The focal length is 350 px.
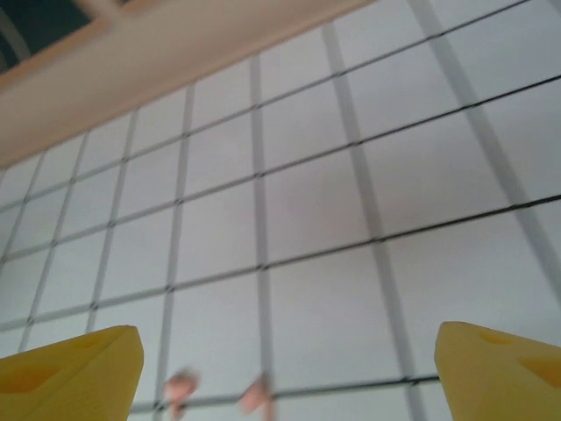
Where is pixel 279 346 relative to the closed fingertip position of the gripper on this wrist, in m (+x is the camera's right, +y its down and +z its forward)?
(-0.003, 0.066, 0.171)

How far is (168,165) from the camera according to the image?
423mm

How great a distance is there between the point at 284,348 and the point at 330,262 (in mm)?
75

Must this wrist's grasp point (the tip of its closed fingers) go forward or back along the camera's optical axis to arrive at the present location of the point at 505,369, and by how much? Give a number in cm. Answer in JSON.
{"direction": "back", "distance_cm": 2.8}

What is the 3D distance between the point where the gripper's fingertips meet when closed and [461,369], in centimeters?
4.3

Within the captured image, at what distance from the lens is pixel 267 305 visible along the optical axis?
0.283 metres

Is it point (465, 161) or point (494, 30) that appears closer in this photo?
point (465, 161)

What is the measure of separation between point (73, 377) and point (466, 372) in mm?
83

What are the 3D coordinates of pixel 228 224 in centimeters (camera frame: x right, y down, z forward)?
(-5.1, 1.0, 34.1)

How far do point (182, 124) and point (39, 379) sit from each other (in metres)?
0.413

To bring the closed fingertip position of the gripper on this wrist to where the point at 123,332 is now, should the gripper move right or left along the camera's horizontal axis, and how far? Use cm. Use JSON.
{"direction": "left", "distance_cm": 4.1}

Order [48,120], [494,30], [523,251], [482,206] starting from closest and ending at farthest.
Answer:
[523,251]
[482,206]
[494,30]
[48,120]

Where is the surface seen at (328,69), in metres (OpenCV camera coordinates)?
(0.053, -0.160, 0.383)

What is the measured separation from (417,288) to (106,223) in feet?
1.181

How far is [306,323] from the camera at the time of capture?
26.3cm

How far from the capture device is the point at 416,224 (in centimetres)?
26.3

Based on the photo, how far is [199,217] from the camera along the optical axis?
0.361 meters

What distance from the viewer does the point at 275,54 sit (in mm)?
436

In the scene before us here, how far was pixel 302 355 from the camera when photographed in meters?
0.253

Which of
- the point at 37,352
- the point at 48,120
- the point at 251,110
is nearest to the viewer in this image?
the point at 37,352

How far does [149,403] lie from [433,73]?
1.266 feet

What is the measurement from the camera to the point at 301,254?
0.955 feet

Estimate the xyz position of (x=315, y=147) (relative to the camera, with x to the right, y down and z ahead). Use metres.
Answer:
(0.034, -0.065, 0.339)

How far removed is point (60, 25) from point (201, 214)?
0.326m

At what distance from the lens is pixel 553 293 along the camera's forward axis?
0.208 metres

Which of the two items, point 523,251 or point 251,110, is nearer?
point 523,251

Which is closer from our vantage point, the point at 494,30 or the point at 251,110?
the point at 494,30
